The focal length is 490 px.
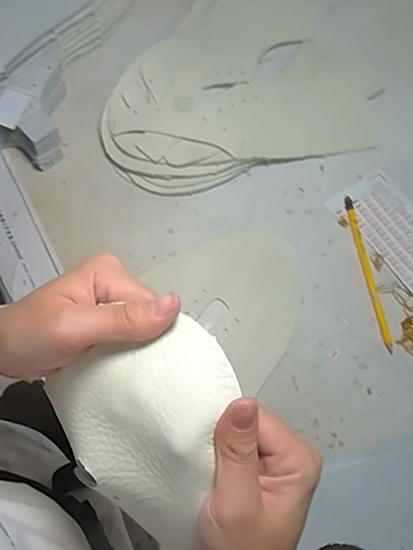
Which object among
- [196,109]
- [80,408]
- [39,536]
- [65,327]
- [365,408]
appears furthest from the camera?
[196,109]

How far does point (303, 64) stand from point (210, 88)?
128 mm

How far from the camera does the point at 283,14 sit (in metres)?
0.65

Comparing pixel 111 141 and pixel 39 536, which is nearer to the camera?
pixel 39 536

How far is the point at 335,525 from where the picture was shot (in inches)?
15.99

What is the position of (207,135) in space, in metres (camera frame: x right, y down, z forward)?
(-0.001, -0.148, 0.556)

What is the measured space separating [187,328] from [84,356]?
57 millimetres

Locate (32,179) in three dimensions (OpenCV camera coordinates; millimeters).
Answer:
(-199, -108, 560)

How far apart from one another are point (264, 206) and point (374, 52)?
0.24 meters

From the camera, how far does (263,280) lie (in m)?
0.55

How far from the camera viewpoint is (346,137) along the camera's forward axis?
605 millimetres

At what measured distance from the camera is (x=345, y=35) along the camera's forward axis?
2.128 feet

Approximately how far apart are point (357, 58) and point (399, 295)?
293 millimetres

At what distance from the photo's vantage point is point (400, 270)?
1.818 ft

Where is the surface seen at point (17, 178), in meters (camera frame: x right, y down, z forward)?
(-0.217, -0.108, 0.559)

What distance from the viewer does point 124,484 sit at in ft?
0.76

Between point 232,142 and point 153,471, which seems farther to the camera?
point 232,142

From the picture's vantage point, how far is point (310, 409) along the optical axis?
1.651 feet

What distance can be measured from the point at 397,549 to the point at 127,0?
65.1cm

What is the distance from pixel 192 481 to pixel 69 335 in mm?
89

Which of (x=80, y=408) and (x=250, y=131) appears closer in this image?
(x=80, y=408)

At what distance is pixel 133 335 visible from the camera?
0.733 ft

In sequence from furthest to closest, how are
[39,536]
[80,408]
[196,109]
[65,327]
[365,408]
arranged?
[196,109]
[365,408]
[39,536]
[80,408]
[65,327]
